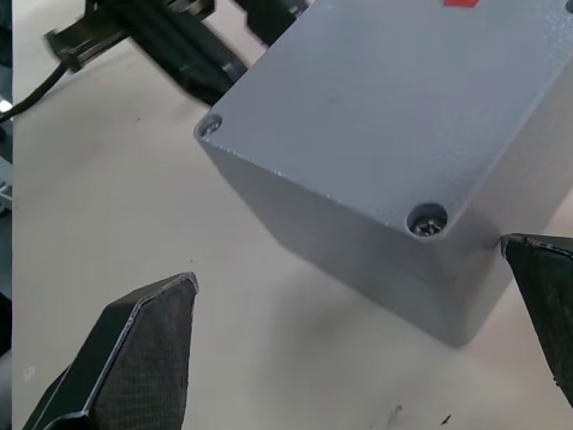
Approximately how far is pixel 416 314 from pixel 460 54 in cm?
6.3

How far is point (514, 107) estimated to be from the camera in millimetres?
90

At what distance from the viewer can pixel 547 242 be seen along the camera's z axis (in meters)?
0.09

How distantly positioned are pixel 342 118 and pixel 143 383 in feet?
0.22

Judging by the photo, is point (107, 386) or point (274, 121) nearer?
point (107, 386)

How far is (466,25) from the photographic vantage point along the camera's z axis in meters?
0.11

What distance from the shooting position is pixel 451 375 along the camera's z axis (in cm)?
11.5

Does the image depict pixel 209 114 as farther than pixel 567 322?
Yes

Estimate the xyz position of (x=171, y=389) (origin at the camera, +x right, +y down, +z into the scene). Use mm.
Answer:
(-21, 31, 83)

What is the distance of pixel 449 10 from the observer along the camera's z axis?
0.372 ft

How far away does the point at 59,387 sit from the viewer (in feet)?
0.21

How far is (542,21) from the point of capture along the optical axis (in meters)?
0.10

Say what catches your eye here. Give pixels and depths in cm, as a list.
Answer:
- small square grey-blue plastic box (433,132): 9.3 cm

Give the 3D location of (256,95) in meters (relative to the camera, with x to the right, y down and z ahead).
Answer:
(-0.007, -0.031, 0.122)

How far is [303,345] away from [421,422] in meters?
0.04

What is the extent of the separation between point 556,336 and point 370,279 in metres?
0.04

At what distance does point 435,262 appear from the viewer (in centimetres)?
8.3
